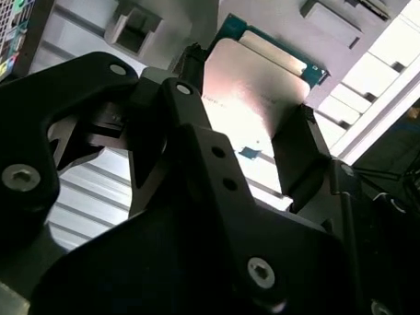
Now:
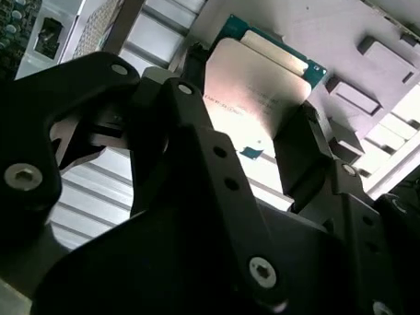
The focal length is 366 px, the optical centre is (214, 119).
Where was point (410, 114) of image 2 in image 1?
[365, 87]
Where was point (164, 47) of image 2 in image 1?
[101, 14]
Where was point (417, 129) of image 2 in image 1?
[372, 102]
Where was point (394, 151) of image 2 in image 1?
[350, 126]
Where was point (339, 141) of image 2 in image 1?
hidden
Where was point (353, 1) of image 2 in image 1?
out of view
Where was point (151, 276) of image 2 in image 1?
on the gripper
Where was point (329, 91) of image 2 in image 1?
hidden
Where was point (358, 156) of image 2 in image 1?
hidden
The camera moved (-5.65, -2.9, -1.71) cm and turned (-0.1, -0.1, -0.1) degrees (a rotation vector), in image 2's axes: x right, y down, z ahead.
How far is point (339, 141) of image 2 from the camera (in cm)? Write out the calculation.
Match in image 1: hidden, so can't triangulate
Depth by eye ~ 34.8 cm
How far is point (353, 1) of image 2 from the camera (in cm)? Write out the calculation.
Match in image 1: out of view, so can't triangulate
Depth by eye ~ 31.6 cm
